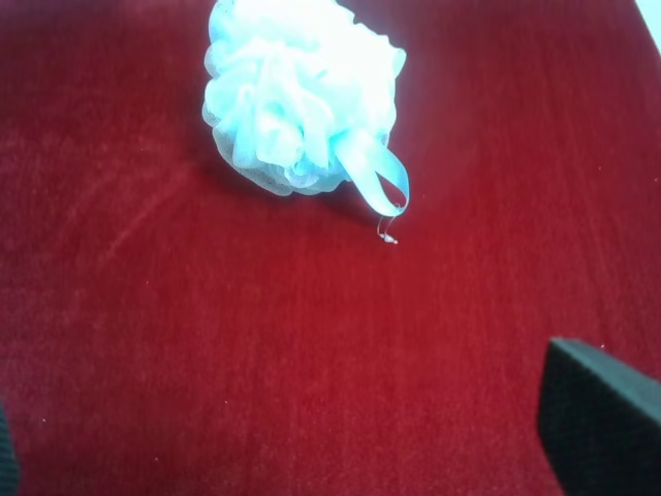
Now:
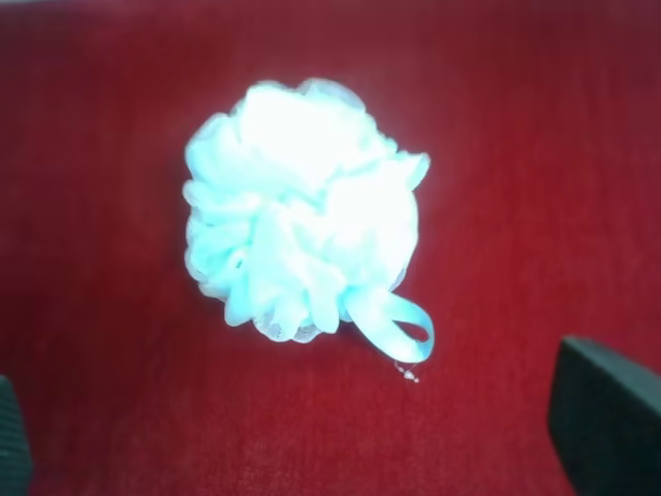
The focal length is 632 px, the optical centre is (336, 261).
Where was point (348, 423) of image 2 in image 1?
[335, 273]
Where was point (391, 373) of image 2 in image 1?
[374, 238]
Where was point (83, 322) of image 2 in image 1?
[104, 196]
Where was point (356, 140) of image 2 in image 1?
[347, 22]
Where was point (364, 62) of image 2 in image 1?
hidden
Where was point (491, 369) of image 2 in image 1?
[462, 237]
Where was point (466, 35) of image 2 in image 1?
[440, 14]
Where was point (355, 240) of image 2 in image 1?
[344, 81]
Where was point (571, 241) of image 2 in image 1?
[531, 149]
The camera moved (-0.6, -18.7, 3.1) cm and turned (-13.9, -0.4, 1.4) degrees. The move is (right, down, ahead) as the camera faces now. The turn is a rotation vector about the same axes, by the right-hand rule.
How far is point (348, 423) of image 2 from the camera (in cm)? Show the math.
In image 1: (335, 273)
Lens distortion: small
Without the rotation = (335, 273) rotated by (13.9, 0.4, -1.4) degrees = (338, 117)
Shift in y = 117 − 423 = -306 px
Pixels from centre = 117 − 261 = -144 px
Depth = (focal length × move down − pixels from centre × move ahead) ÷ shift = (632 × (-18.7) − (-144) × 3.1) ÷ (-306) = (-11818.4 − (-446.4)) ÷ (-306) = -11372 ÷ (-306) = 37.2 cm
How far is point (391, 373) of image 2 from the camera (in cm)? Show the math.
In image 1: (374, 238)
Lens distortion: small
Without the rotation = (374, 238) rotated by (13.9, 0.4, -1.4) degrees = (378, 79)
Shift in y = 79 − 373 = -294 px
Pixels from centre = 79 − 261 = -182 px
Depth = (focal length × move down − pixels from centre × move ahead) ÷ shift = (632 × (-18.7) − (-182) × 3.1) ÷ (-294) = (-11818.4 − (-564.2)) ÷ (-294) = -11254.2 ÷ (-294) = 38.3 cm
